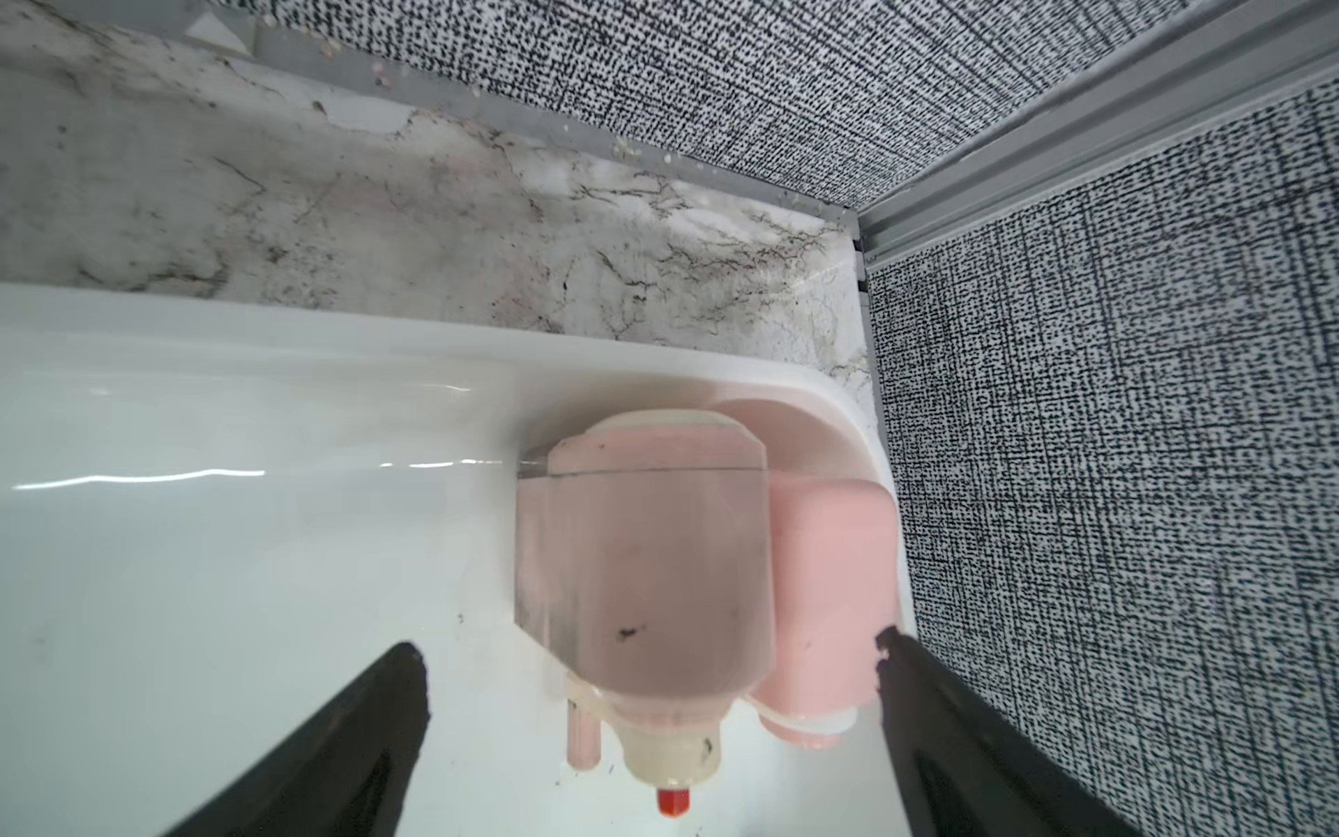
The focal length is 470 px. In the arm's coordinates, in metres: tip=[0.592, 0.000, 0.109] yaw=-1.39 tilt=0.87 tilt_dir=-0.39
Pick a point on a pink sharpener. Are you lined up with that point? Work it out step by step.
Pink sharpener: pixel (646, 564)
Where the gripper would land, going straight down: (643, 667)
Error right in the image: about -0.001 m
Error up in the image: about 0.019 m
Image right, in the arm's axes = (cos(yaw), sin(yaw)) = (cos(-1.39), sin(-1.39)) = (0.180, -0.984)
Image up, in the arm's axes = (-sin(yaw), cos(yaw)) = (0.984, 0.180)
Move = error right * image right + error up * image up = -0.001 * (0.180, -0.984) + 0.019 * (0.984, 0.180) = (0.019, 0.004) m
Target = tip + move = (0.592, 0.000) + (0.019, 0.004) = (0.611, 0.004) m
Length of the move = sqrt(0.019^2 + 0.004^2) = 0.019 m
Lined up (within 0.02 m)? 0.019 < 0.02, so yes
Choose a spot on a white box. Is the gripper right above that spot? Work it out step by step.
White box: pixel (218, 326)
Where the gripper would land, going straight down: (643, 667)
Error right in the image: about -0.079 m
Error up in the image: about 0.057 m
Image right, in the arm's axes = (cos(yaw), sin(yaw)) = (cos(-1.39), sin(-1.39)) = (0.180, -0.984)
Image up, in the arm's axes = (-sin(yaw), cos(yaw)) = (0.984, 0.180)
Move = error right * image right + error up * image up = -0.079 * (0.180, -0.984) + 0.057 * (0.984, 0.180) = (0.042, 0.088) m
Target = tip + move = (0.592, 0.000) + (0.042, 0.088) = (0.634, 0.088) m
Length of the move = sqrt(0.042^2 + 0.088^2) = 0.098 m
Lined up (within 0.02 m)? 0.098 >= 0.02, so no
